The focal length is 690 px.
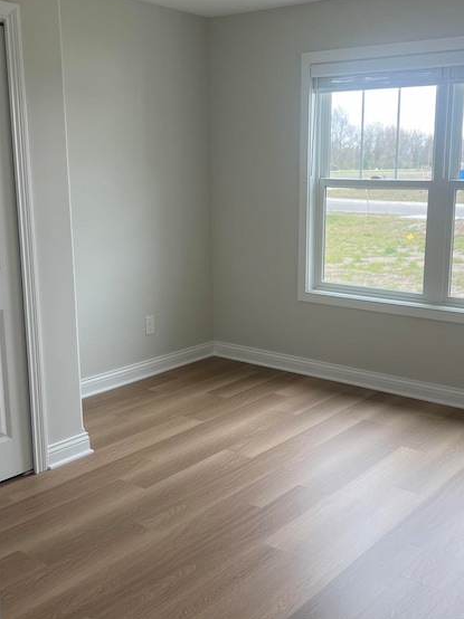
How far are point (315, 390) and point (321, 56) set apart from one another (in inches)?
86.3

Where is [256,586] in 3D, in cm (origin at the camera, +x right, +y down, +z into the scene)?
(9, 99, 246)

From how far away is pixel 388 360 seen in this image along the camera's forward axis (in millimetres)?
4479

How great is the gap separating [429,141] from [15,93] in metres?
2.42

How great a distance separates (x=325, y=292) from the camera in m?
4.77

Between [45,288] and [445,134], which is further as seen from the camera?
[445,134]

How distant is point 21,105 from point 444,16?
8.00 ft

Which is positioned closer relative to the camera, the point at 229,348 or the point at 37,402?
the point at 37,402

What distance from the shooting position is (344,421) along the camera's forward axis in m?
3.97

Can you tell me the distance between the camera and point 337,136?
15.0ft

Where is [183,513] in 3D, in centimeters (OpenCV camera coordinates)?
(-21, 88, 299)

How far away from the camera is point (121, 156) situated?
14.7 ft

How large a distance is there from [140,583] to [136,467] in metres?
0.98

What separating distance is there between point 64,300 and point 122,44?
1.88m

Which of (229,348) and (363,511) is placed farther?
(229,348)

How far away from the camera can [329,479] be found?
3.26 metres

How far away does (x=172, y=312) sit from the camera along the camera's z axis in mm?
5061

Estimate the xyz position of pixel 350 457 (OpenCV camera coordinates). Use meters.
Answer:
(0.61, 0.76, 3.49)

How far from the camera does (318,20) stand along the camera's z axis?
442cm

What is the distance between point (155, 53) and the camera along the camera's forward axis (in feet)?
15.1

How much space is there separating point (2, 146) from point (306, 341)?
8.38 feet

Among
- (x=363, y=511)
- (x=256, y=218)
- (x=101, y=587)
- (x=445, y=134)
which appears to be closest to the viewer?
(x=101, y=587)

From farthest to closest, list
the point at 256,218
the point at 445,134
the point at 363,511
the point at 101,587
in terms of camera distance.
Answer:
1. the point at 256,218
2. the point at 445,134
3. the point at 363,511
4. the point at 101,587
